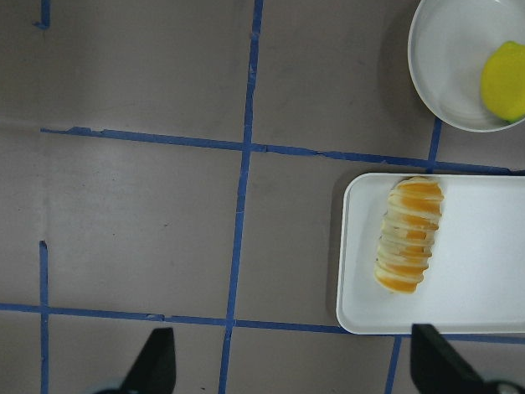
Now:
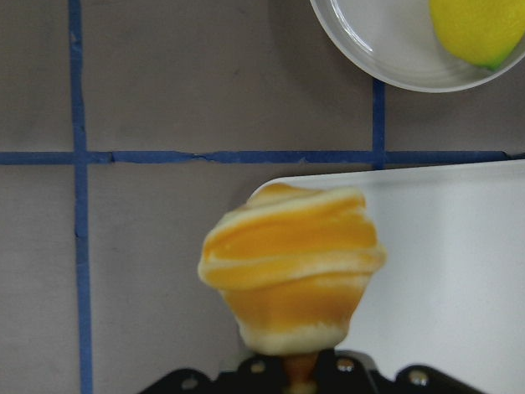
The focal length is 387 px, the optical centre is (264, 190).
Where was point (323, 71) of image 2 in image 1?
[405, 107]
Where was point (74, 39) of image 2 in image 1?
[251, 70]
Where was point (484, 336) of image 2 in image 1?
[475, 278]
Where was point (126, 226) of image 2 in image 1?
[270, 192]
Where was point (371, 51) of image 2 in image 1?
[438, 97]
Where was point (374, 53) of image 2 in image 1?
[440, 99]
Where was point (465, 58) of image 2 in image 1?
[496, 113]
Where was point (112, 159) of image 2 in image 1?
[266, 150]
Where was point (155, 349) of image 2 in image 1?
[278, 266]
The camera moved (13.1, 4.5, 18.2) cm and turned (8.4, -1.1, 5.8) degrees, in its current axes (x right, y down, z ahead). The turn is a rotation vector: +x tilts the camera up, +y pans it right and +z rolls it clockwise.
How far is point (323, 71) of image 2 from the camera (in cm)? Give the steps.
Match in image 1: (405, 107)
Lens distortion: small
Corrected for the turn = (405, 107) rotated by (-8.4, 1.1, -5.8) degrees = (404, 151)
Shift in x = 404 - 323 = 81 px
Pixels from centre = 404 - 264 = 140 px
Depth = (focal length * move right - pixels from centre * move ahead) / shift = (387 * 13.1 - 140 * 18.2) / 81 = (5069.7 - 2548) / 81 = 2521.7 / 81 = 31.1 cm
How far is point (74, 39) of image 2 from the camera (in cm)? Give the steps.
Match in image 1: (251, 70)
Lens distortion: small
Corrected for the turn = (251, 70) rotated by (-8.4, 1.1, -5.8) degrees = (250, 131)
Shift in x = 250 - 74 = 176 px
Pixels from centre = 250 - 264 = -14 px
Depth = (focal length * move right - pixels from centre * move ahead) / shift = (387 * 13.1 - (-14) * 18.2) / 176 = (5069.7 - (-254.8)) / 176 = 5324.5 / 176 = 30.3 cm
